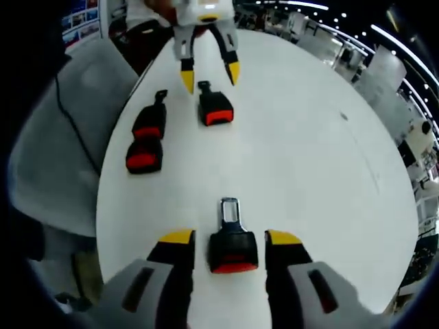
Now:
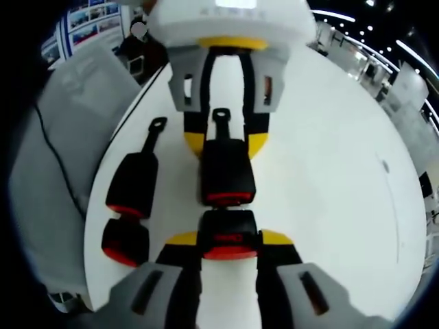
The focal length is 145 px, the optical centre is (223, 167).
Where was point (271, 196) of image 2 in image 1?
[243, 122]
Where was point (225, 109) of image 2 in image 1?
[205, 81]
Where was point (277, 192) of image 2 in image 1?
[247, 120]
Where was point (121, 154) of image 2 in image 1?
[134, 114]
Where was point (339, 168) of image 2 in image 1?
[295, 111]
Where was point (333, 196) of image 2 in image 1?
[290, 124]
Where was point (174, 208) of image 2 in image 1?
[180, 132]
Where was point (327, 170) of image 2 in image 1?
[284, 111]
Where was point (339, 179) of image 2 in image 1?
[295, 116]
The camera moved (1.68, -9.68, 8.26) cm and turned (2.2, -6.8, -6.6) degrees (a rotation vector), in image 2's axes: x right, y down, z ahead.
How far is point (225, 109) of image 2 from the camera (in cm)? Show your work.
Match in image 1: (205, 81)
Lens distortion: too large to triangulate
Depth by eye ≈ 22.1 cm
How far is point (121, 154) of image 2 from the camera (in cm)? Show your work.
Match in image 1: (134, 114)
Lens distortion: too large to triangulate
Depth by eye ≈ 17.9 cm
